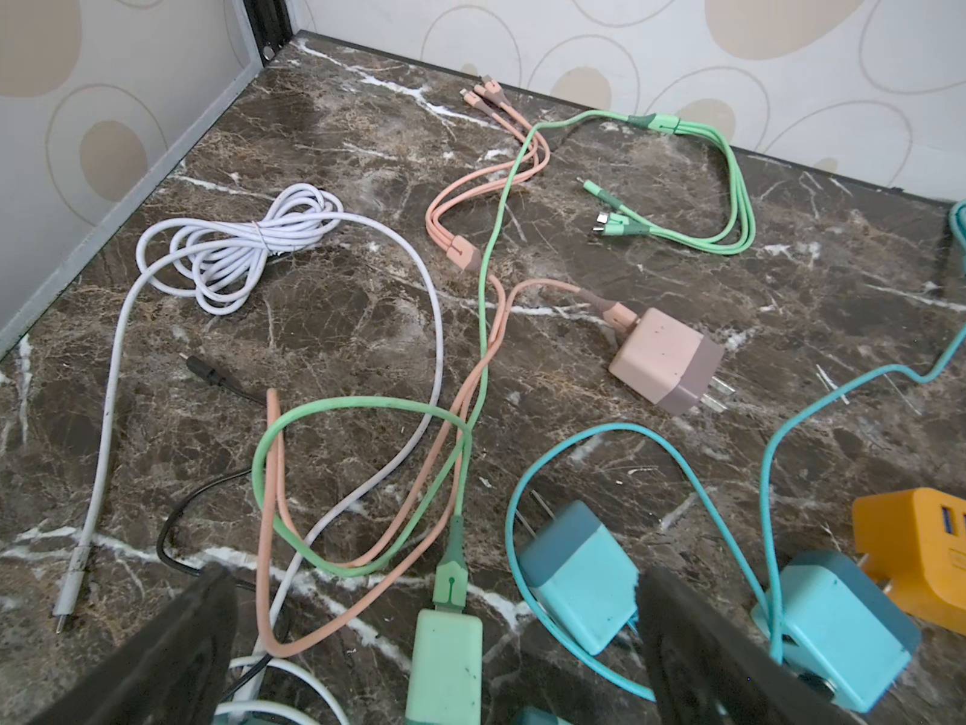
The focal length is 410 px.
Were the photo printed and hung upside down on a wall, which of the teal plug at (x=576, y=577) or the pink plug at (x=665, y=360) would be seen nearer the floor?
the pink plug
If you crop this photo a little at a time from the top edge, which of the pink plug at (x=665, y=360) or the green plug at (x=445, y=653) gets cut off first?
the pink plug
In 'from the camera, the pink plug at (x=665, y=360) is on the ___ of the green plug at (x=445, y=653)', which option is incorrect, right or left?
left
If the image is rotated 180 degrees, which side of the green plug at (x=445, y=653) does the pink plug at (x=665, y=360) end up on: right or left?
left
